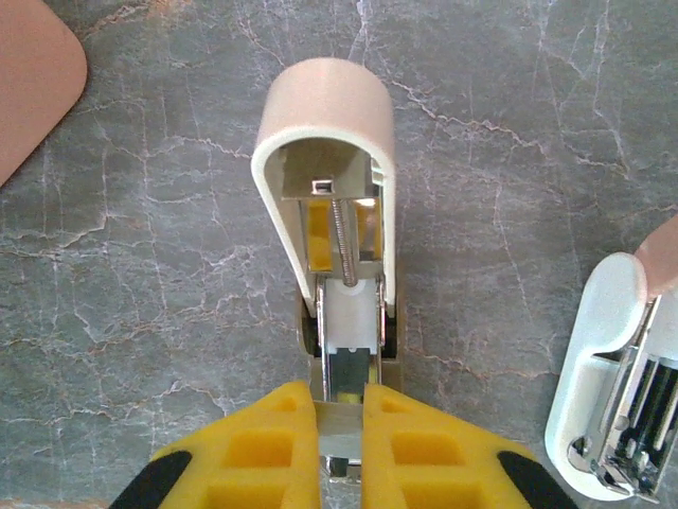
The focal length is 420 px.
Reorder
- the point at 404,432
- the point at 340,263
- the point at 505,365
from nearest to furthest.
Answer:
1. the point at 404,432
2. the point at 340,263
3. the point at 505,365

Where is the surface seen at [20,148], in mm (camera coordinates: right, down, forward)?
(-101, -32, 129)

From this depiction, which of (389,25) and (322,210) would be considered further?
(389,25)

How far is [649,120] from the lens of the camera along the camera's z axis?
0.383ft

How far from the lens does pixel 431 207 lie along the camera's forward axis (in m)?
0.12

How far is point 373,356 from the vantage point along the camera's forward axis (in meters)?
0.11

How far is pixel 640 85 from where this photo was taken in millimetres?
117

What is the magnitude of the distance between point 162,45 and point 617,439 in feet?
0.57

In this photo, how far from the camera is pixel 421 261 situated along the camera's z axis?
12.4 centimetres

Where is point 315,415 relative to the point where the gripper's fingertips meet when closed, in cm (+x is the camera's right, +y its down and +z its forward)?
(-0.6, -0.4, -1.6)

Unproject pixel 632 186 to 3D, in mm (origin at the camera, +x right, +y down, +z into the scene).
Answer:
(83, -19, 118)

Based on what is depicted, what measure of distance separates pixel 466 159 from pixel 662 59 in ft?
0.20

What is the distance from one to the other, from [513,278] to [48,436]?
15.9 cm

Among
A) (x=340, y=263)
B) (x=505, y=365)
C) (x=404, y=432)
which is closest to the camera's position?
(x=404, y=432)

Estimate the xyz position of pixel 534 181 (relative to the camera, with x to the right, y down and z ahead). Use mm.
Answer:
(56, -20, 120)

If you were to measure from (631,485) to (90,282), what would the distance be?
0.544 feet

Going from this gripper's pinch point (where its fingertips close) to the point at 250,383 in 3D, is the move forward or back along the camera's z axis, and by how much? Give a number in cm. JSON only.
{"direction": "forward", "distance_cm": 3.7}

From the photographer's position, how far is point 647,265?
96 millimetres

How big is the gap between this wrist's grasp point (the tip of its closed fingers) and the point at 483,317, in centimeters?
5.3

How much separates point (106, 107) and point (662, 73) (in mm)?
169

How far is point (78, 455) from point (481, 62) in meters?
0.18

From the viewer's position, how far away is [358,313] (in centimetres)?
10.3

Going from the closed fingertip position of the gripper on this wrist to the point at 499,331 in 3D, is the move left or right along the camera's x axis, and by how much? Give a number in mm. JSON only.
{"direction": "right", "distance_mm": 46}

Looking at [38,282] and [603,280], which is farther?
[38,282]

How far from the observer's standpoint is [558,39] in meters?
0.12

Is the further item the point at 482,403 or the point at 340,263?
the point at 482,403

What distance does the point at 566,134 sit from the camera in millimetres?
119
